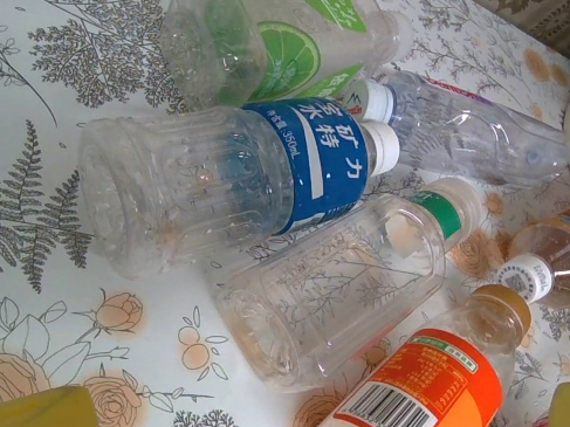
Give me the direct distance from the orange-label bottle at <414, 420> to the green-label bottle at <275, 40>. Give it in meters.
=> 0.182
What is the distance between the camera and the green-label bottle at <275, 40> (meters)?
=> 0.223
I want to know how far the orange-label bottle at <414, 420> is from the camera. Give it in meters.
=> 0.178
Is the blue-label bottle at <217, 181> in front of the point at <71, 144>, as seen from the camera?
=> Yes.
Tell me if the point at <142, 22> is farther away than the point at <28, 101>.
=> Yes.
I want to know how far the point at <399, 286> is from the camera. Give it in meters.
=> 0.219
